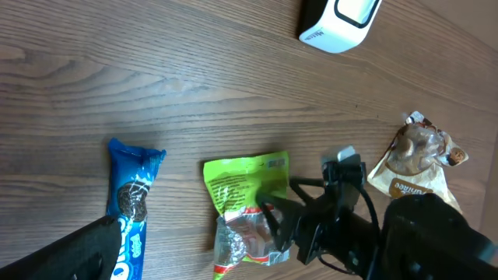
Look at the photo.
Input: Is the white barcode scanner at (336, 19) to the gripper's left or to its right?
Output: right
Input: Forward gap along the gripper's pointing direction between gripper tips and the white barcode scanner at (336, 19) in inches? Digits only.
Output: 12.1
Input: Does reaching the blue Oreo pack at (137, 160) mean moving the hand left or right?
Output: left
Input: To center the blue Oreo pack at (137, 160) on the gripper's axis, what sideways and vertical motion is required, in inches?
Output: 4.8 left; 2.6 down
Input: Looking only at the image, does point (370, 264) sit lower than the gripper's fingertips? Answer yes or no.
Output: yes
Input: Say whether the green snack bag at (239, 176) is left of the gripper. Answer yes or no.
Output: yes
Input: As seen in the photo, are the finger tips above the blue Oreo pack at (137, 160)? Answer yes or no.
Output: no
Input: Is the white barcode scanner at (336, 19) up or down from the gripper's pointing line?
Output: up
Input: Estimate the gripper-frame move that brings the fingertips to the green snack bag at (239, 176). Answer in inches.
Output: 0.6 left; 5.3 down; 9.3 forward
